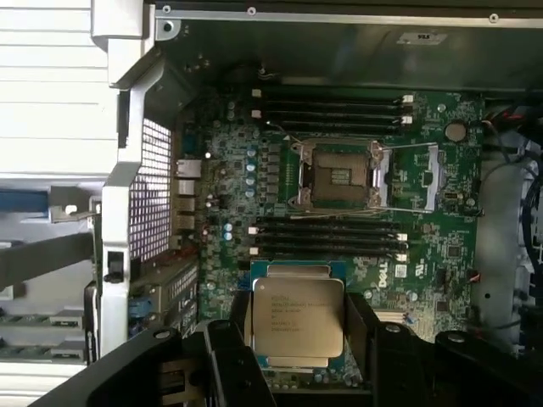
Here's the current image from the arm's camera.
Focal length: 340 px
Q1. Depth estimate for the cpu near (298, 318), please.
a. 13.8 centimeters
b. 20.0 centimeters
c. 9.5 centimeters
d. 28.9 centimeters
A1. a

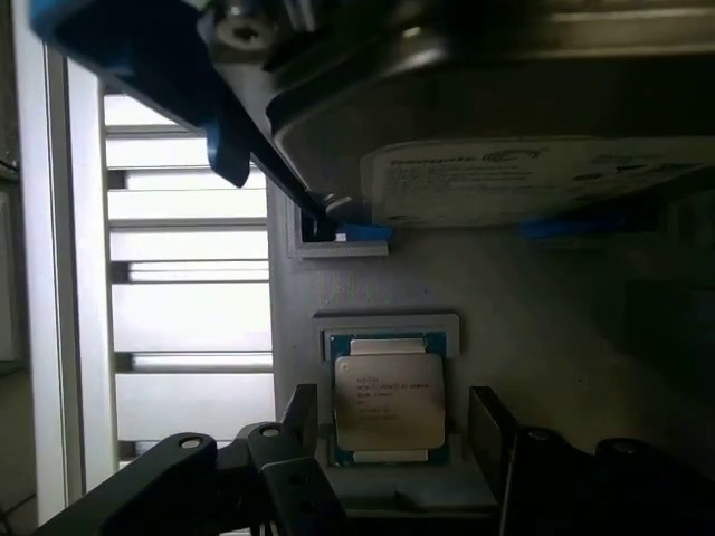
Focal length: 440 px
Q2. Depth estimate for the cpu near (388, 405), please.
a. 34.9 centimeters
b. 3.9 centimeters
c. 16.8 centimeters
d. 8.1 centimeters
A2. c

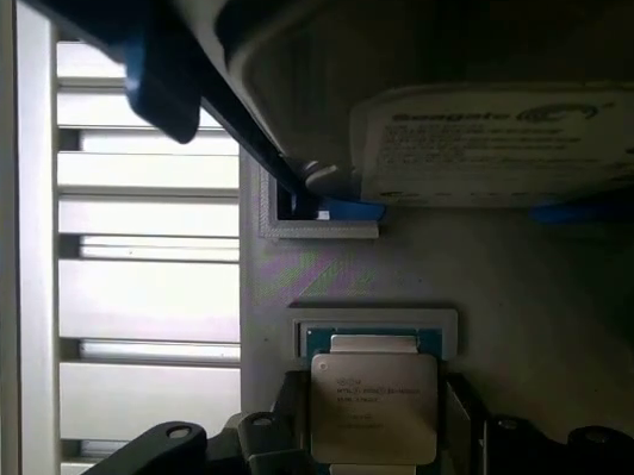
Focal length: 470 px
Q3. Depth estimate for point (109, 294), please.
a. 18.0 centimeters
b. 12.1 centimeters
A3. a

